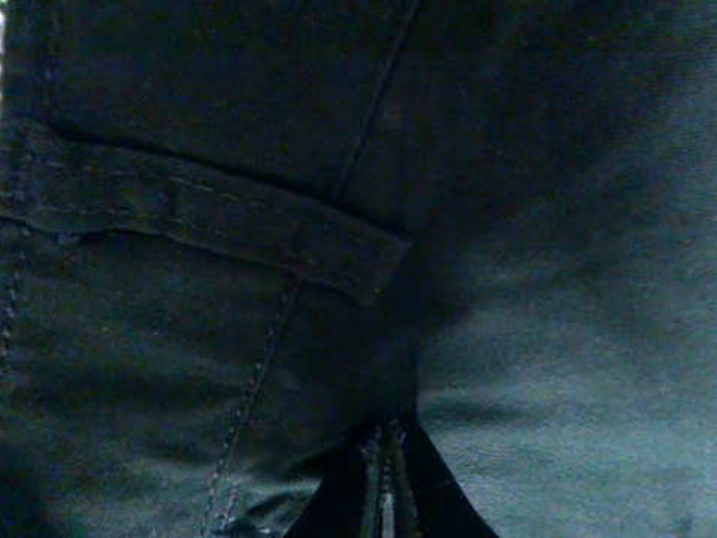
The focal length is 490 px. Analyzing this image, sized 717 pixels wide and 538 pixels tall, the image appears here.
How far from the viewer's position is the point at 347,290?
0.232 ft

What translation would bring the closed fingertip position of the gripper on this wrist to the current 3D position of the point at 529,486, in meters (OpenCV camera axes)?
(0.031, 0.011, 0.003)

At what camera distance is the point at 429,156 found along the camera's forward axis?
2.56 inches

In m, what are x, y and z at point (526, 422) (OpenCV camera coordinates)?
(0.031, 0.028, 0.087)

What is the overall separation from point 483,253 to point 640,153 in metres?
0.027

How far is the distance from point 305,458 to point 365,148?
0.054 metres

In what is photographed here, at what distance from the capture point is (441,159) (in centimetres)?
6.5

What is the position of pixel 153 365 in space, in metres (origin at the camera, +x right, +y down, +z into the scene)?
(-0.030, 0.014, 0.073)

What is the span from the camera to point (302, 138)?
0.203 feet

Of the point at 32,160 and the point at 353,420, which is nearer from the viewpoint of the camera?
the point at 32,160

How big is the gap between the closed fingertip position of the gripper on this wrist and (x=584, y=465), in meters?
0.042

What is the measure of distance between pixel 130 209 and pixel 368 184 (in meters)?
0.030

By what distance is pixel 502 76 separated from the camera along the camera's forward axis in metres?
0.061

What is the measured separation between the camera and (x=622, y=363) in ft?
0.274

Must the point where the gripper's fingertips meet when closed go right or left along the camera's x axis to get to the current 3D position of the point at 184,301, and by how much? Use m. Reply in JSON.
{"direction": "left", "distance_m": 0.029}

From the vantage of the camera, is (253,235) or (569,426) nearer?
(253,235)

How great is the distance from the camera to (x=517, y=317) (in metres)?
0.077

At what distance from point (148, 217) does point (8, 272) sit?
2.0 cm

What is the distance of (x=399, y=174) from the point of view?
0.066 meters

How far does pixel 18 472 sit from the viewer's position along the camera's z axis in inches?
3.03

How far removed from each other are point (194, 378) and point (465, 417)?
4.6 centimetres

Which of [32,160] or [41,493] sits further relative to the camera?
[41,493]

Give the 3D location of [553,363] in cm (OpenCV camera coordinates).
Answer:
(3.4, 1.6, 8.1)

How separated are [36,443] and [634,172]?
98mm
